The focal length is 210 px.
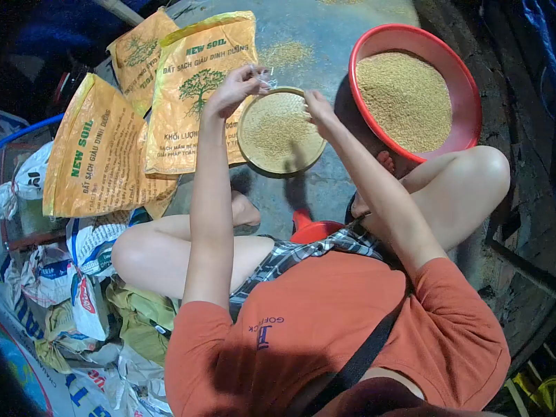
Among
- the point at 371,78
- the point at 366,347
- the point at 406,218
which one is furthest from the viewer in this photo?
the point at 371,78

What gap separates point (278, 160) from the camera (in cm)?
62.7

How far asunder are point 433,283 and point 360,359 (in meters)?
0.118

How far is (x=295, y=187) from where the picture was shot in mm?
645

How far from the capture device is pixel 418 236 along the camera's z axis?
0.252 meters

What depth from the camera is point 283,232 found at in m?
0.664

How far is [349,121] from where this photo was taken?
0.580 metres

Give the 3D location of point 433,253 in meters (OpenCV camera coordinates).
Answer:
(0.199, 0.059, 0.218)

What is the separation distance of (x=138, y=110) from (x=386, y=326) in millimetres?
971

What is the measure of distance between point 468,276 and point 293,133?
925 millimetres

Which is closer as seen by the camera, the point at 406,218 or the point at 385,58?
the point at 406,218

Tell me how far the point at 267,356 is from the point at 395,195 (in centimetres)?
28.3

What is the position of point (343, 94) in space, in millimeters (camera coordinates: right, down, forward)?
(199, -357, 578)

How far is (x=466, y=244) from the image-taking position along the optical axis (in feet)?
1.953

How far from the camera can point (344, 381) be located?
13.4cm

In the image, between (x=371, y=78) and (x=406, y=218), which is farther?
(x=371, y=78)

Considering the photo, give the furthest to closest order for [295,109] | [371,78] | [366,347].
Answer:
[295,109] → [371,78] → [366,347]

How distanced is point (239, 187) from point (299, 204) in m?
0.195

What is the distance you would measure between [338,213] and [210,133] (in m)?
0.467

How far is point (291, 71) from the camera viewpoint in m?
0.587

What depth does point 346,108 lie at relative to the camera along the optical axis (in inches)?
22.77

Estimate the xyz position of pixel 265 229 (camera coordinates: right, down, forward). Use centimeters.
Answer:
(-4.0, 6.8, 67.4)

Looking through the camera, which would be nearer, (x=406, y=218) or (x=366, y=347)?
(x=366, y=347)
